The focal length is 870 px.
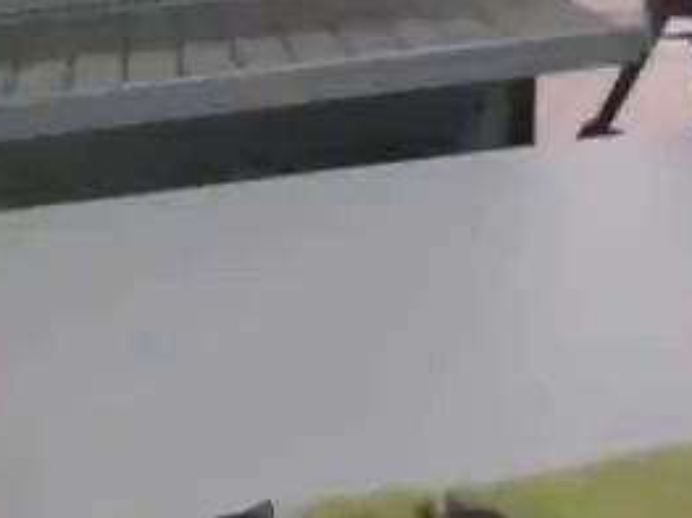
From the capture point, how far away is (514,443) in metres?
0.253

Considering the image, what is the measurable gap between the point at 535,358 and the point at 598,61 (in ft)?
2.344

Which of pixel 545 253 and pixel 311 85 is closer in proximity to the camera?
pixel 545 253

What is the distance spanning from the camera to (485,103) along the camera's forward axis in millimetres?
1289

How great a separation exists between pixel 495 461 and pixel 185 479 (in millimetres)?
89

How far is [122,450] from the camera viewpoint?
25.6 cm

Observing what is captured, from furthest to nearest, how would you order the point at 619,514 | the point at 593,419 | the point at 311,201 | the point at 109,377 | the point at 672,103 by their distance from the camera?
the point at 672,103 > the point at 311,201 > the point at 109,377 > the point at 593,419 > the point at 619,514

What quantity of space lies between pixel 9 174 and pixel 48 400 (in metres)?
0.974

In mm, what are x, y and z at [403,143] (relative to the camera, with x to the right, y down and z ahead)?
(82, -167, 1290)

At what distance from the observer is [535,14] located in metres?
1.004

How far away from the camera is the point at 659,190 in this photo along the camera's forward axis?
41.1 cm

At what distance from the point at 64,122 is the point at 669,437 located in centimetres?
71.6

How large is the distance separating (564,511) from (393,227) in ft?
0.599

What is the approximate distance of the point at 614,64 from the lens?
93.9 cm

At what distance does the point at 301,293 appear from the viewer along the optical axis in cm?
33.9

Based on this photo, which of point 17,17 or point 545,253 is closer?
point 545,253

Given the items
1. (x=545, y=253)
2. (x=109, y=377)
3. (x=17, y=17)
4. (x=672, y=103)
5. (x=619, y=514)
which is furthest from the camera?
(x=672, y=103)

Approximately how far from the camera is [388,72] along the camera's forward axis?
0.897 meters

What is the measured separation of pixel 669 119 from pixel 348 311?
1171mm

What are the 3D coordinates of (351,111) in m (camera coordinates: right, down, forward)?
(0.005, -0.206, 1.248)

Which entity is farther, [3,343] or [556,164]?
[556,164]

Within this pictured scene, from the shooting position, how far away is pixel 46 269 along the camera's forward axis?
36.6 centimetres

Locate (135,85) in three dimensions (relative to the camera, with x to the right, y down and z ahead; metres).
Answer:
(-0.207, -0.169, 0.856)
